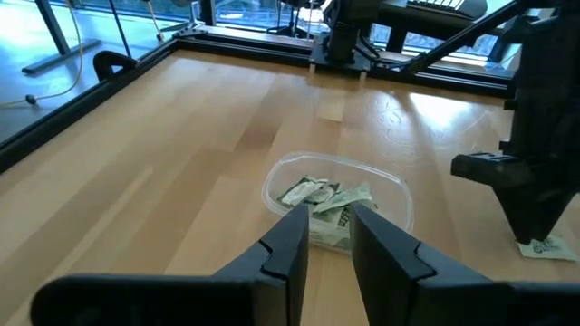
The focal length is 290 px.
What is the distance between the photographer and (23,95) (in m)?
1.936

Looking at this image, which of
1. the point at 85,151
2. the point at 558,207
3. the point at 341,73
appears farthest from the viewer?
the point at 341,73

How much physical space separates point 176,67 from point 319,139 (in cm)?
35.4

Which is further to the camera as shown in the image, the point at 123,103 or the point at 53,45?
the point at 53,45

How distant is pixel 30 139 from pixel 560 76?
581mm

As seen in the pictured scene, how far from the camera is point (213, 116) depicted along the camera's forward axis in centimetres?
47.2

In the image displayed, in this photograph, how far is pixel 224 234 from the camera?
0.306 metres

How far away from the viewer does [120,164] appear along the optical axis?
1.213ft

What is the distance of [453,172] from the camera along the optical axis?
28.2 cm

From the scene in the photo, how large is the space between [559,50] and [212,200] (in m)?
0.361

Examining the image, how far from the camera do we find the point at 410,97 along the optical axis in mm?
586

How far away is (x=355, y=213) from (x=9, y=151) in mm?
441

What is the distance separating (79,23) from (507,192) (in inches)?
149.15

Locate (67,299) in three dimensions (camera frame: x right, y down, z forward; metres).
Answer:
(-0.027, 0.016, 0.035)

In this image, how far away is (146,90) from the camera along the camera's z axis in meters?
0.516

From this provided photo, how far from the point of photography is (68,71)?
2.233 meters

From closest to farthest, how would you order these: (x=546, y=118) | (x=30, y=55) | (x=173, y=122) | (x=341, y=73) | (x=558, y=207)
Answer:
(x=546, y=118), (x=558, y=207), (x=173, y=122), (x=341, y=73), (x=30, y=55)

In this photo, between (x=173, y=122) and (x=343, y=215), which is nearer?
(x=343, y=215)

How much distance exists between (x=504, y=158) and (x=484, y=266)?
0.121m

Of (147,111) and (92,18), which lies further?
(92,18)

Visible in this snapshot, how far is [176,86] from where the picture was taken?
1.754ft

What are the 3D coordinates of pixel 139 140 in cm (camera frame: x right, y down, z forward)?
(-21.5, -3.5, 40.9)

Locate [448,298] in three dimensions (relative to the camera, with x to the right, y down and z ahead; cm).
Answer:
(2.5, 2.1, 4.7)
